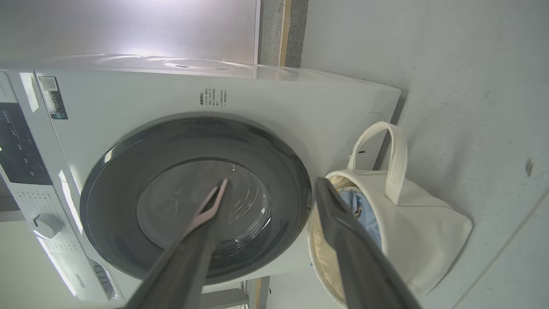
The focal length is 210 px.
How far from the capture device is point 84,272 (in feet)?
1.578

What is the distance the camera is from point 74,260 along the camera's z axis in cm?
45.8

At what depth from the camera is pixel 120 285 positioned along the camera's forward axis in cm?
51.9
